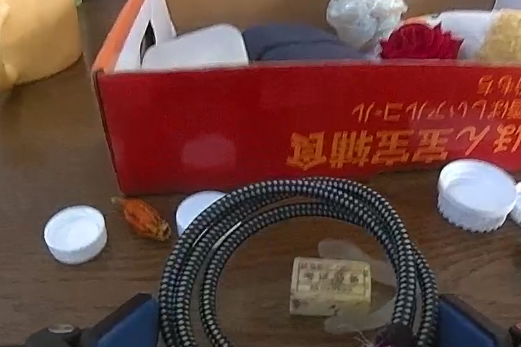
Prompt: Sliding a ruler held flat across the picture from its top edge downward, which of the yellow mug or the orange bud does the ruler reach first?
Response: The yellow mug

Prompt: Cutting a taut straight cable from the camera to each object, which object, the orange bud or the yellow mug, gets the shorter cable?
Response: The orange bud

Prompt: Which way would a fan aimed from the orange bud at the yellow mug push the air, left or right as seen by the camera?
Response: Left

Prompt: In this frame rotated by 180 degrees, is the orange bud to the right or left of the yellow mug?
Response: Left

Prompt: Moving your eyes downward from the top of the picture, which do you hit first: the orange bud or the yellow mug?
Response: The yellow mug

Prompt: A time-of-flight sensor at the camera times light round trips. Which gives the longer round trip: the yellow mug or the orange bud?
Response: The yellow mug

